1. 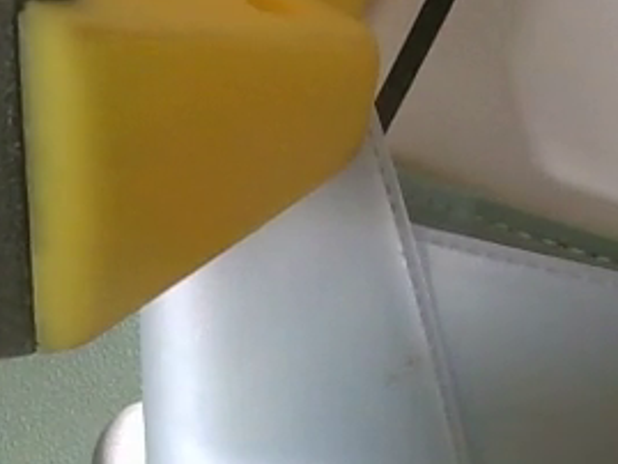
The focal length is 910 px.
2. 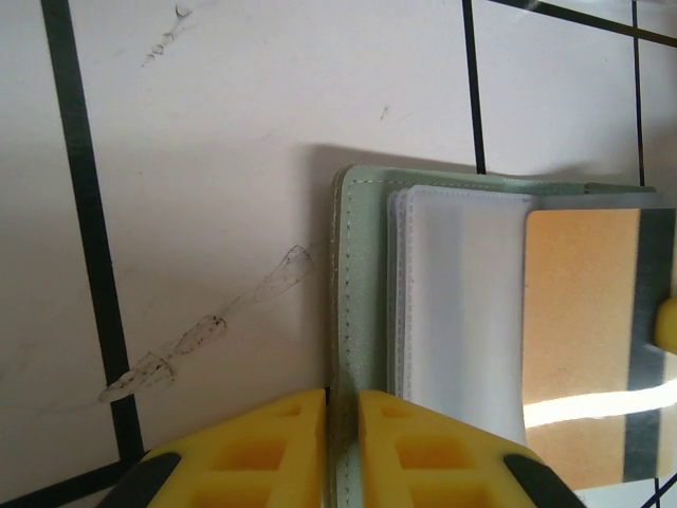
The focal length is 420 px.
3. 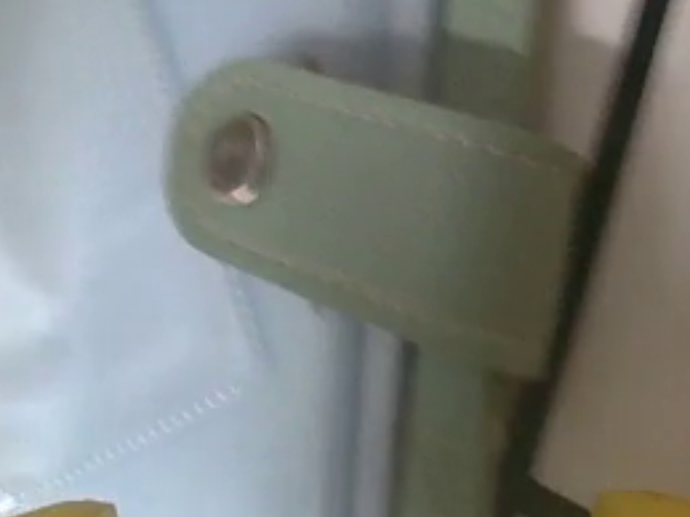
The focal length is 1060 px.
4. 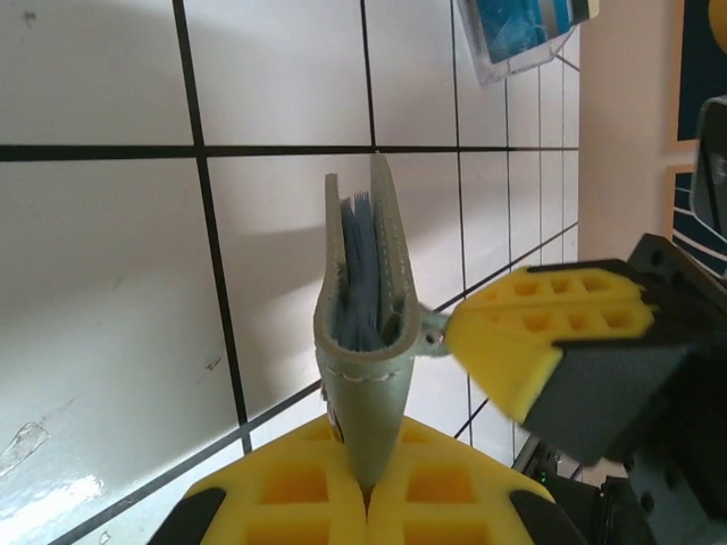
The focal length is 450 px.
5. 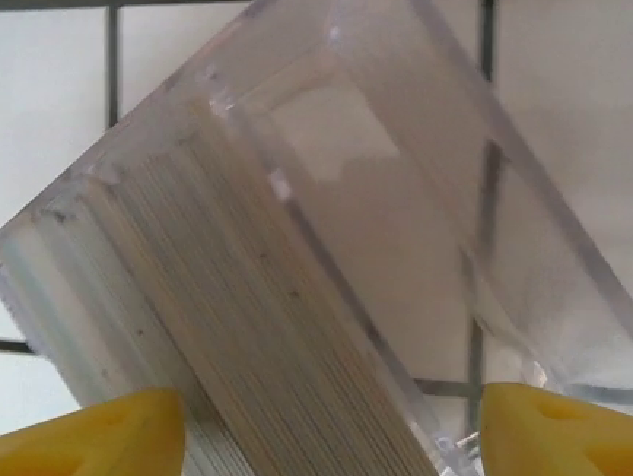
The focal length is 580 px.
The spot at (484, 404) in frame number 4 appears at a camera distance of 14.3in.
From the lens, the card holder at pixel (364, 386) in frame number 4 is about 2.3in away.
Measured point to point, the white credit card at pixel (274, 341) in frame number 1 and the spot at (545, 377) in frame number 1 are 1.3in apart.
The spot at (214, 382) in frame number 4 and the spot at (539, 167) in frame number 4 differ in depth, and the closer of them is the spot at (214, 382) in frame number 4.
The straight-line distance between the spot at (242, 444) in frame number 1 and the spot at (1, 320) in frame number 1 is 2.0in.
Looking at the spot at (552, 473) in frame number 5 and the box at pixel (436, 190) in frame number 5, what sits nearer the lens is the spot at (552, 473) in frame number 5.
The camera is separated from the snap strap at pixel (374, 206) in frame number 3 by 4.1in.
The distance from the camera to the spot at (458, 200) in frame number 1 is 4.4in.
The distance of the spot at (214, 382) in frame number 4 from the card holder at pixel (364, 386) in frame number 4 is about 4.4in.
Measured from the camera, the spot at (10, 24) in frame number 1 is 2.4in away.
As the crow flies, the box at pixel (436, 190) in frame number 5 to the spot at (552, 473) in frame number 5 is 3.2in.
